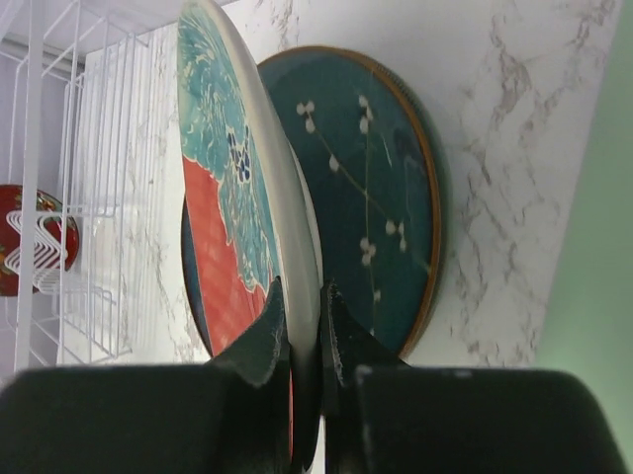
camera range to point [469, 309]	18.9 cm
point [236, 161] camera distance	19.0 cm
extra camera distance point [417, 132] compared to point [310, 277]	7.9 cm
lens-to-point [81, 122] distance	60.8 cm
